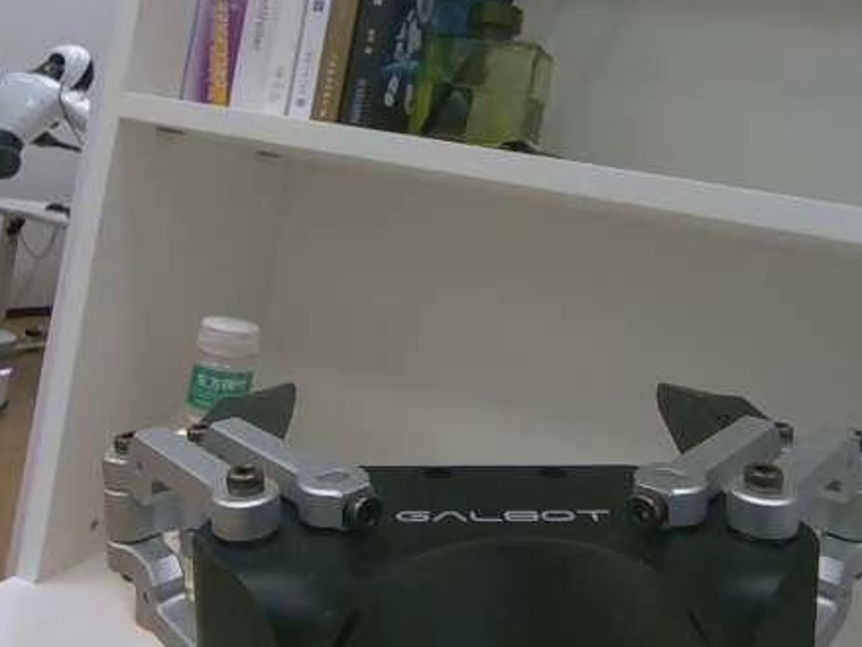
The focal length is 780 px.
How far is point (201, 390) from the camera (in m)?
0.512
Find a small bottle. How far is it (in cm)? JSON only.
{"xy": [223, 372], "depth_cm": 51.2}
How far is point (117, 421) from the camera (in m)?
0.575
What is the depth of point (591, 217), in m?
0.658
